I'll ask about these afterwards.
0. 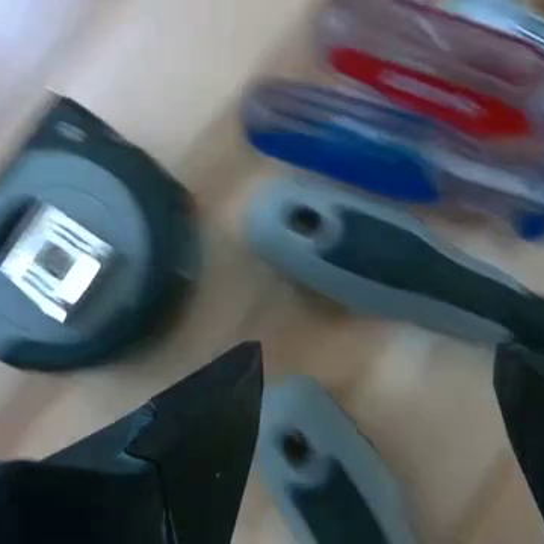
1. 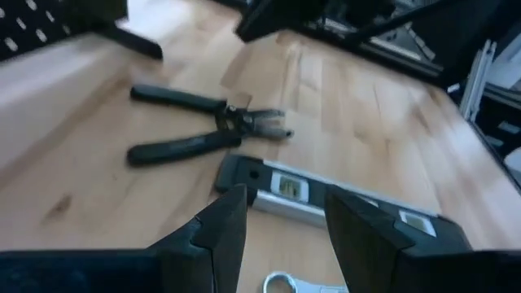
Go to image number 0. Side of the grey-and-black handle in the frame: right.
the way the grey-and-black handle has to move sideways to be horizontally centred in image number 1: right.
